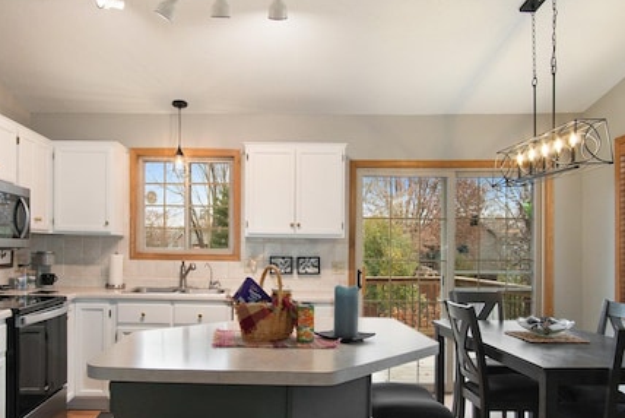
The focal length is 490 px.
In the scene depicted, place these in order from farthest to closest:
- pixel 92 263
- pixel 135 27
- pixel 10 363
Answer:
pixel 92 263, pixel 135 27, pixel 10 363

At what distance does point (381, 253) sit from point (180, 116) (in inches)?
88.4

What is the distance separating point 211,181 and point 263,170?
64 cm

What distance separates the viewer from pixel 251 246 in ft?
14.5

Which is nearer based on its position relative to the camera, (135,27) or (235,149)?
(135,27)

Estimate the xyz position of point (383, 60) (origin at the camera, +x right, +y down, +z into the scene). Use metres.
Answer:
(0.53, -1.12, 3.86)

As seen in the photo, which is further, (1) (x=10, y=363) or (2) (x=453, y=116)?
(2) (x=453, y=116)

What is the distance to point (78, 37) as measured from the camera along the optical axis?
3409 millimetres

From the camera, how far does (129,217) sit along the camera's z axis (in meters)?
4.34

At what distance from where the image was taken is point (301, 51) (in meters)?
3.72

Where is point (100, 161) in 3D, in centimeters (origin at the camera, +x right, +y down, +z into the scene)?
(-181, -41, 403)

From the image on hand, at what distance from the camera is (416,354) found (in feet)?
5.92

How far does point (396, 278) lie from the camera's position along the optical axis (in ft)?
15.0

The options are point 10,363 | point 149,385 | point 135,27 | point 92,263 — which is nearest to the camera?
point 149,385

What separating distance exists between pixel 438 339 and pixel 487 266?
1293mm

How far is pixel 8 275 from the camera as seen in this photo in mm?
3730

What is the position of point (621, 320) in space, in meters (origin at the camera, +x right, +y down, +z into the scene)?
(2.06, 0.76, 3.48)

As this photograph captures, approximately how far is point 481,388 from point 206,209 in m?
2.75

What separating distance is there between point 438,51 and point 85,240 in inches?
132

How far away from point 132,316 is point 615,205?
402 cm

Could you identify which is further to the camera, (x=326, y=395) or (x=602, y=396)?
(x=602, y=396)

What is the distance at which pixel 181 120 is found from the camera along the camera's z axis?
445 cm

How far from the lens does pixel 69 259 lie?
4225 mm
